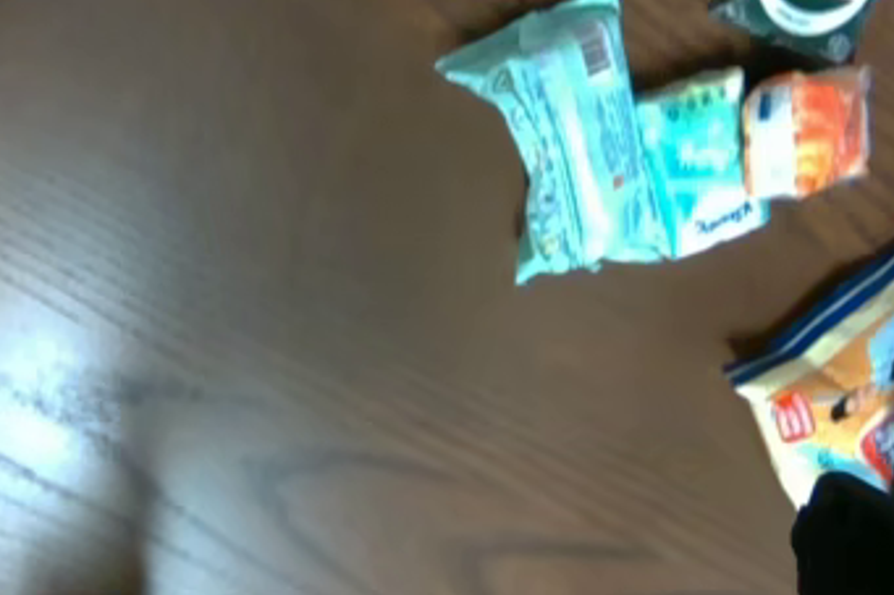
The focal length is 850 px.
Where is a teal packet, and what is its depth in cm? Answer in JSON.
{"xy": [544, 66], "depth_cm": 34.8}
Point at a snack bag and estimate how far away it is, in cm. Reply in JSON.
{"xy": [871, 394], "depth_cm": 42.2}
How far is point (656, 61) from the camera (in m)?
0.39
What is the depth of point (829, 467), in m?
0.43
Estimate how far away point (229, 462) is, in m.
0.40
